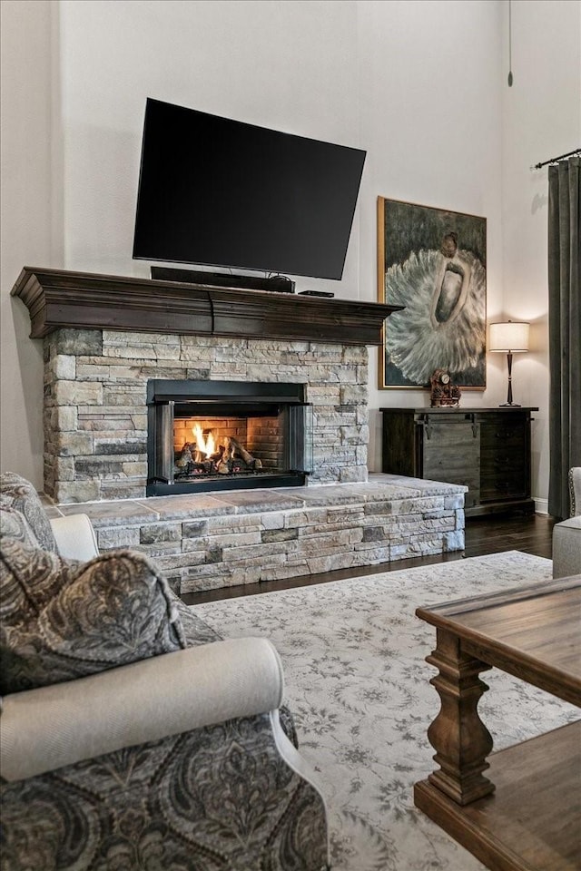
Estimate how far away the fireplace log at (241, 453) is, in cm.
434.0
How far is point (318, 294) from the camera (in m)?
4.230
